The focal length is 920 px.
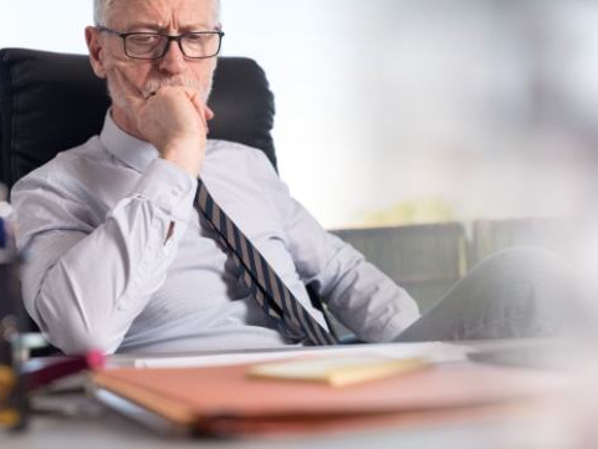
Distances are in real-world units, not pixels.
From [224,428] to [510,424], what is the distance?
0.13 metres

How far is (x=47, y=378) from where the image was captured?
539mm

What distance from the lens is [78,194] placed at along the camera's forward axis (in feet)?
3.90

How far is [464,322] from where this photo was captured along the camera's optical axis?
1.00 meters

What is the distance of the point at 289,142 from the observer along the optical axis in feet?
8.95

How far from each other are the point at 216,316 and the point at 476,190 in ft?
6.10

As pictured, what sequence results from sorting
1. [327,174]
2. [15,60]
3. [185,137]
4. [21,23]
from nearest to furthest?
1. [185,137]
2. [15,60]
3. [21,23]
4. [327,174]

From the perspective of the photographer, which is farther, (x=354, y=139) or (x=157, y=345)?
(x=354, y=139)

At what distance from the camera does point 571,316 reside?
57 centimetres

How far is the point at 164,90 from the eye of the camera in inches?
45.8

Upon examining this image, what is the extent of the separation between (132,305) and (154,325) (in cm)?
16

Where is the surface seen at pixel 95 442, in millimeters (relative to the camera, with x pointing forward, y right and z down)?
(419, -93, 99)

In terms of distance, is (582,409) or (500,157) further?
(500,157)

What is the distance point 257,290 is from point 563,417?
778mm

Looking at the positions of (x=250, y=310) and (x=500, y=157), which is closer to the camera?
(x=250, y=310)

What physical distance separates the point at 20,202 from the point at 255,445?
87 cm

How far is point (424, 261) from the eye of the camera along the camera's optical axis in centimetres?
282

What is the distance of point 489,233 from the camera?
280 cm

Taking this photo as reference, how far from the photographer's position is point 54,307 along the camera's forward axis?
3.19ft

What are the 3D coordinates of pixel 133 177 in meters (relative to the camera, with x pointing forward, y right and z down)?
(1.24, -0.22, -0.06)

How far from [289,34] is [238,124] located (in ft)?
4.07

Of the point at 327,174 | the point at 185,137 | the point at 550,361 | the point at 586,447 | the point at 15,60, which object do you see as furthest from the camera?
the point at 327,174

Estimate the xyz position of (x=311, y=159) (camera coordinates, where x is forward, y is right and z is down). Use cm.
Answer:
(279, 4, -20)
